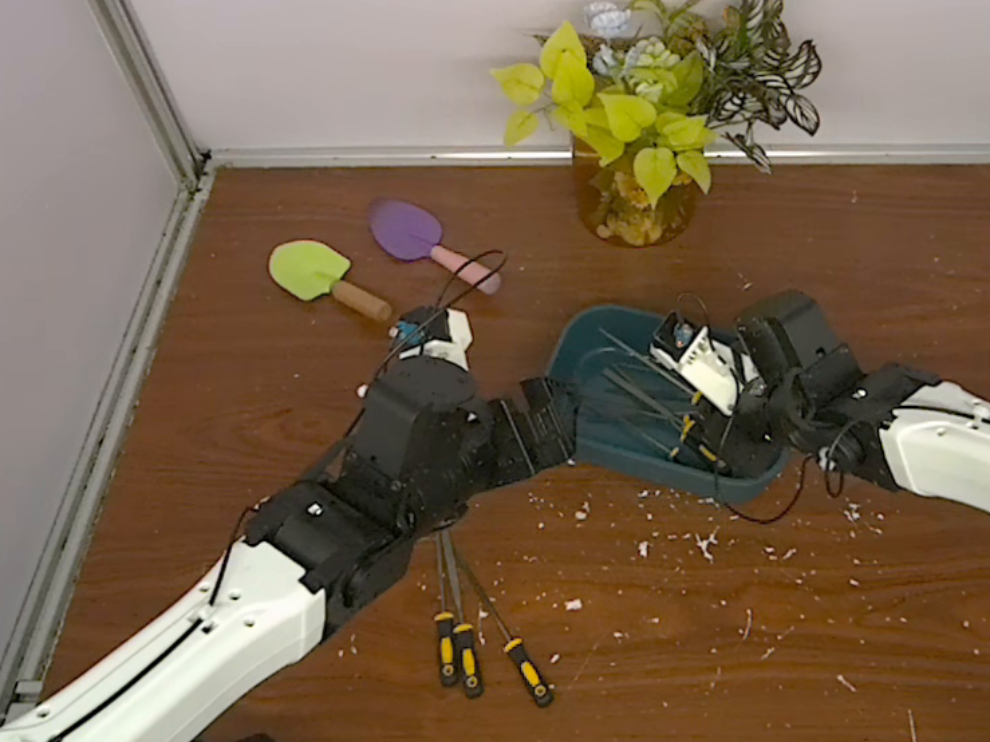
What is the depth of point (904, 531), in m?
0.922
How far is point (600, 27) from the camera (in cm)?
97.6
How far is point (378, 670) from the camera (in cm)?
84.6
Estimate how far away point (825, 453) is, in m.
0.666
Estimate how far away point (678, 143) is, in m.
0.972
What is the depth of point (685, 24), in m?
1.068
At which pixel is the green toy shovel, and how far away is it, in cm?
(312, 272), 112.6 cm
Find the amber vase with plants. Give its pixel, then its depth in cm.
(650, 86), 103.8 cm
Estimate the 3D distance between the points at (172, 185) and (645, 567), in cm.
79.8
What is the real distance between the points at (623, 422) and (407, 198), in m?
0.404
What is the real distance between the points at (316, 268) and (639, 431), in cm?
42.8
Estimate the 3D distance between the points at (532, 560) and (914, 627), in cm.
34.9
